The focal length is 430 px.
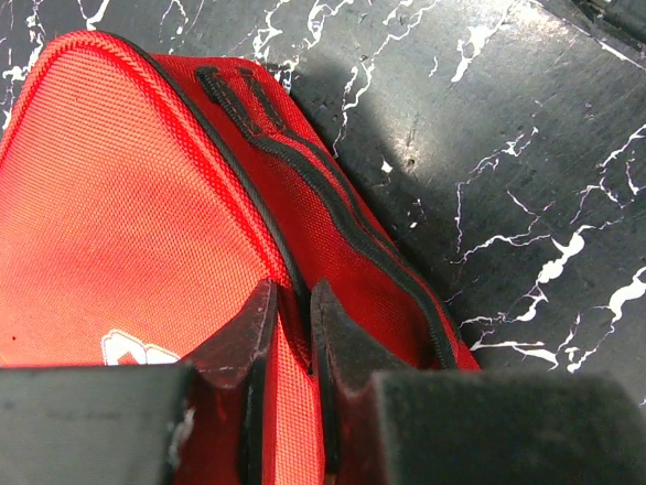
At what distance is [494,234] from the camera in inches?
8.82

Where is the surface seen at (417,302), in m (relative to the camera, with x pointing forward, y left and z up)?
(0.193, -0.041, -0.026)

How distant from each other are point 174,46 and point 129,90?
0.13 meters

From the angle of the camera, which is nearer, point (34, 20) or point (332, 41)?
point (332, 41)

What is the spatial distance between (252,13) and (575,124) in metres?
0.17

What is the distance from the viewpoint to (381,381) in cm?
3.9

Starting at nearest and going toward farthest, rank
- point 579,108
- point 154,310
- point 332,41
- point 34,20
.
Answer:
point 154,310 → point 579,108 → point 332,41 → point 34,20

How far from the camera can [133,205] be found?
0.15 metres

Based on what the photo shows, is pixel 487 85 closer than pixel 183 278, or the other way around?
pixel 183 278

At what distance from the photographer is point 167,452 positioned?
0.117 ft

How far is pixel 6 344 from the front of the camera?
0.23 metres

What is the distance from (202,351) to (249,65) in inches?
6.01

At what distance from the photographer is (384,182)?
9.24 inches

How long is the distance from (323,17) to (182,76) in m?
0.11

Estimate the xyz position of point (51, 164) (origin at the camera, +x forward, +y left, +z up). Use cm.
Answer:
(16.1, 10.5, 3.0)

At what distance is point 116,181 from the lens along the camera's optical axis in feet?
0.50

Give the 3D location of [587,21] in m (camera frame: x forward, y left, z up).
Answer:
(0.190, -0.115, 0.096)

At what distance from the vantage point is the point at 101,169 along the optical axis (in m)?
0.15

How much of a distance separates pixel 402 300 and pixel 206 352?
122 mm

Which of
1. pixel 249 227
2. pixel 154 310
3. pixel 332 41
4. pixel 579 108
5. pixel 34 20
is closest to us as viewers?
pixel 249 227

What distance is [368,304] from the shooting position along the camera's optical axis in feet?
0.58

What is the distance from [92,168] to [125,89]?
0.111 ft

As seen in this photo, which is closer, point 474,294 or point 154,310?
point 154,310
